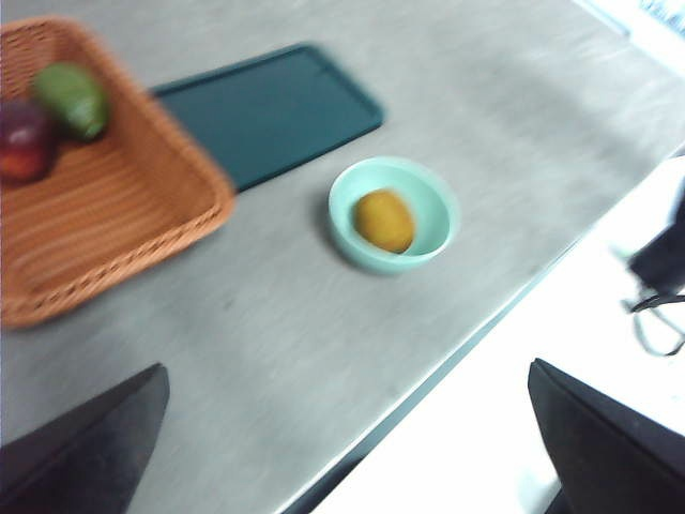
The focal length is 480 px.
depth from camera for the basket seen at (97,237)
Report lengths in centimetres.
I'd say 41.2 cm.
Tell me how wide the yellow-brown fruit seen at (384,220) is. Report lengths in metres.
0.056 m wide.
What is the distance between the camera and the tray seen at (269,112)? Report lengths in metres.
0.558 m from the camera.
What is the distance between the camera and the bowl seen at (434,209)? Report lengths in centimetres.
It's 48.9 cm away.
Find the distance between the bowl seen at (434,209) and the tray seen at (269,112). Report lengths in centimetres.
Close to 22.4 cm.
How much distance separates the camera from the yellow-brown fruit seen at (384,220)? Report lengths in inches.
Approximately 17.8 in.
